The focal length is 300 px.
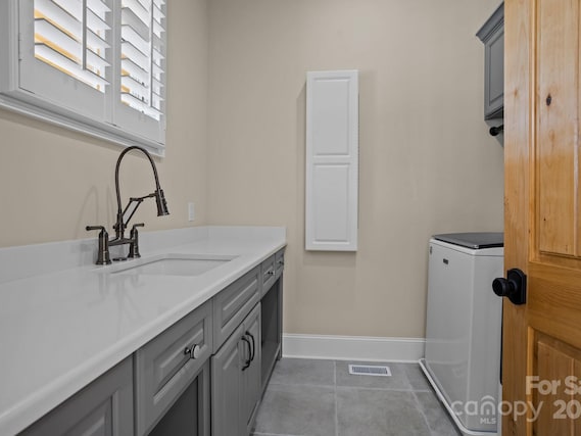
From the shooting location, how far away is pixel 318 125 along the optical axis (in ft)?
7.08

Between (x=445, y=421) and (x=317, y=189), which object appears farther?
(x=317, y=189)

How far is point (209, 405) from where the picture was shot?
947 mm

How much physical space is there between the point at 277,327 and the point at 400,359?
936mm

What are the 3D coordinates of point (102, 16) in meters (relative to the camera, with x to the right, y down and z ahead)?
(-0.74, -0.80, 1.24)

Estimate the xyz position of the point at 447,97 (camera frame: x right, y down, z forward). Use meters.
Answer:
(1.13, -0.86, 2.13)

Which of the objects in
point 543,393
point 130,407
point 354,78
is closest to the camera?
point 130,407

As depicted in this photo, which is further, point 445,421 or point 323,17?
point 323,17

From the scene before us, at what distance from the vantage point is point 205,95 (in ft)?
7.73

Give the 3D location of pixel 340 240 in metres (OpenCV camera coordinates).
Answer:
(0.36, 0.16, 2.18)

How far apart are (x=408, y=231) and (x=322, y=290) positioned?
78cm

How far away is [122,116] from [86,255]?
2.02 feet

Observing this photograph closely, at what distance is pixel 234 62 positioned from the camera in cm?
234

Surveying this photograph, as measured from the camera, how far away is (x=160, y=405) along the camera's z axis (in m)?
0.66

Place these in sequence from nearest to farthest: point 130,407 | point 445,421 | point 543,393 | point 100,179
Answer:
point 130,407, point 543,393, point 100,179, point 445,421

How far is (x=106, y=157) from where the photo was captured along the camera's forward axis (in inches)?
52.5

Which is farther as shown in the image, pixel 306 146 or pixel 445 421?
pixel 306 146

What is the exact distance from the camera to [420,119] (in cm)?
216

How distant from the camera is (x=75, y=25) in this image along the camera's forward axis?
1.09 m

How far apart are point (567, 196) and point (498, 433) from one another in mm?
1286

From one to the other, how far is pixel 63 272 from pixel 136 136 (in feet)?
2.27

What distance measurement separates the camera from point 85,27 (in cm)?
113

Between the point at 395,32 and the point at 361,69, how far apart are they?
0.35 metres
